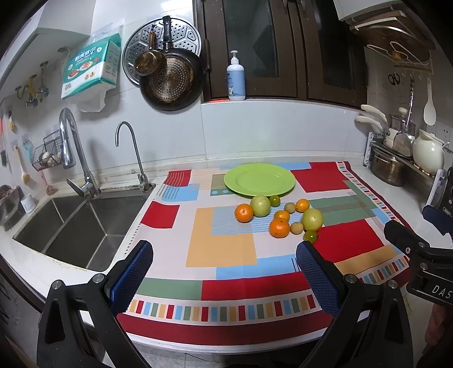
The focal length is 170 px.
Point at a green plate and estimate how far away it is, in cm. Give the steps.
Location: (249, 179)
Endpoints: (224, 179), (295, 179)
Span in pixels = 295 − 224 = 71 px
Actual span ≈ 21.9 cm
Distance = focal length × actual span / span in pixels = 170 × 21.9 / 71 = 52.4 cm
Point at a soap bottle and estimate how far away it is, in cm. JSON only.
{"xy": [235, 70], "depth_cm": 47.1}
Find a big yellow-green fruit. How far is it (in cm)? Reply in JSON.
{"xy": [312, 217], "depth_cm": 31.6}
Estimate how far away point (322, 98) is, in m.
0.558
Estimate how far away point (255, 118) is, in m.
0.556
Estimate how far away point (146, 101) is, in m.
0.503
